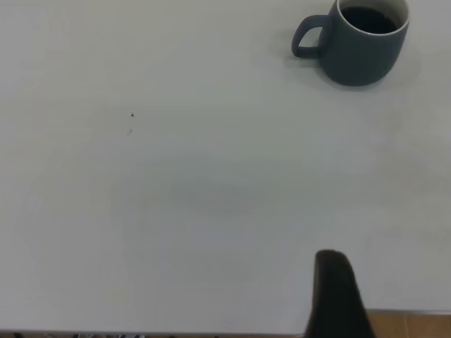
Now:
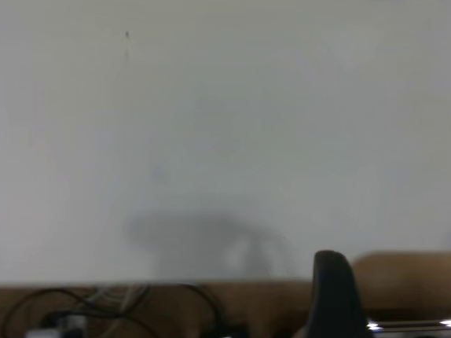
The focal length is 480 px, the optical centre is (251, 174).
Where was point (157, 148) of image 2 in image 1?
[149, 204]
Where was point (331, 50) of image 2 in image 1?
[309, 130]
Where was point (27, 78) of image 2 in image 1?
[36, 142]
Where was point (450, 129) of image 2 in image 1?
[420, 198]
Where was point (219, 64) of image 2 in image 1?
[211, 137]
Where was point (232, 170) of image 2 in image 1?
[218, 226]
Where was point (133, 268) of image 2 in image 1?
[113, 319]
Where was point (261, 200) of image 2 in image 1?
[245, 255]
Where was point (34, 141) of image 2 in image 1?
[33, 195]
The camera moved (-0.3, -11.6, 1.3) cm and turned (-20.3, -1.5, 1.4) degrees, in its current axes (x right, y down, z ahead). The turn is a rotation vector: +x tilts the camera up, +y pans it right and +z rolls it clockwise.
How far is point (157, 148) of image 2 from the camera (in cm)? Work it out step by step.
Match in image 1: (149, 204)
Lens distortion: small
With the camera's turn undone = (149, 204) rotated by (20.3, 1.5, -1.4) degrees = (157, 33)
Shift in y = 33 - 148 = -115 px
Pixels from centre = 33 - 174 = -141 px
Depth = (focal length * move down - pixels from centre * move ahead) / shift = (480 * (-11.6) - (-141) * 1.3) / (-115) = (-5568 - (-183.3)) / (-115) = -5384.7 / (-115) = 46.8 cm
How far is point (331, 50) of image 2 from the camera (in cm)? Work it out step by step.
Match in image 1: (309, 130)
Lens distortion: small
With the camera's turn undone = (309, 130) rotated by (20.3, 1.5, -1.4) degrees = (325, -58)
Shift in y = -58 - 50 = -108 px
Pixels from centre = -58 - 174 = -232 px
Depth = (focal length * move down - pixels from centre * move ahead) / shift = (480 * (-11.6) - (-232) * 1.3) / (-108) = (-5568 - (-301.6)) / (-108) = -5266.4 / (-108) = 48.8 cm
